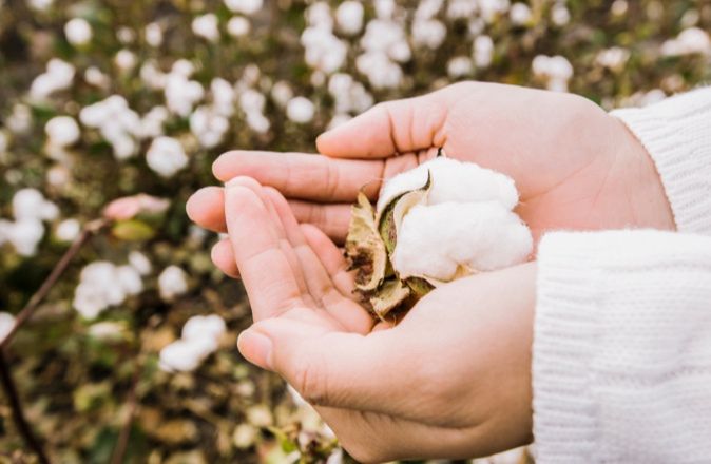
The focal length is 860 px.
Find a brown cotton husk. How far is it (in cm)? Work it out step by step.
Position in the image: (379, 252)
Opposite edges: (383, 208), (383, 317)
Apparent size = 317 - 208 = 109 px
Physical size ≈ 4.1 cm
Depth = focal length · physical size / apparent size = 860 · 4.1 / 109 = 32.3 cm
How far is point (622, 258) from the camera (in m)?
0.280
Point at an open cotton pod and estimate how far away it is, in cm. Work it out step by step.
Position in the image: (433, 231)
Opposite edges: (352, 267), (517, 195)
Apparent size = √((517 - 352)² + (267 - 195)²) = 180 px
Physical size ≈ 6.6 cm
Depth = focal length · physical size / apparent size = 860 · 6.6 / 180 = 31.5 cm
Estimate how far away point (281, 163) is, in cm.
35.0
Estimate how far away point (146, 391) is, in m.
0.451
